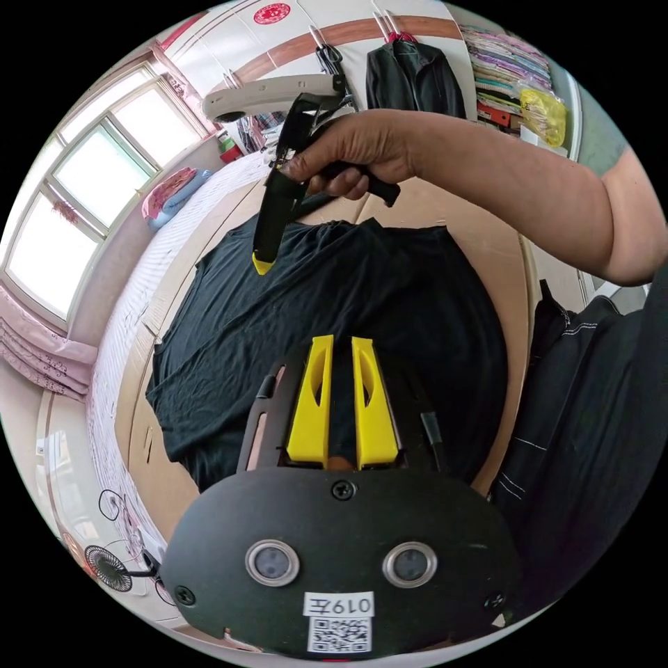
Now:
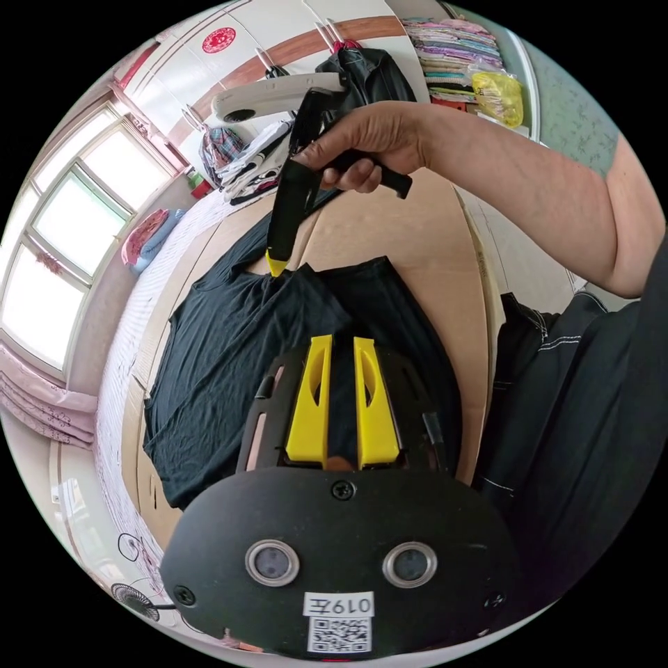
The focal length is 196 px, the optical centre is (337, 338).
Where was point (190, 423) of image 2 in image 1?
[212, 365]
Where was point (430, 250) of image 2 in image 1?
[482, 230]
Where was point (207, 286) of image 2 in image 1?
[245, 234]
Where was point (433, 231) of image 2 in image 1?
[484, 216]
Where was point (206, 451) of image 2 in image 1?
[229, 396]
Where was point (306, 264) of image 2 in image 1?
[372, 219]
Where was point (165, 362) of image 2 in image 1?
[187, 306]
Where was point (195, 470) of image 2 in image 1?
[209, 418]
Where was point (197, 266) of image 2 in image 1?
[230, 219]
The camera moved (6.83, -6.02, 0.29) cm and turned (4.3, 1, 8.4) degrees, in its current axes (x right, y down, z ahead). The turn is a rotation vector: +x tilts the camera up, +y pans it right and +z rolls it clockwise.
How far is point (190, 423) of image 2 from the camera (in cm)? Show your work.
Match in image 1: (212, 365)
Lens distortion: too large to triangulate
Depth ≈ 29.5 cm
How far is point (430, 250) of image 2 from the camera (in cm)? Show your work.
Match in image 1: (482, 230)
Lens distortion: too large to triangulate
Depth ≈ 25.6 cm
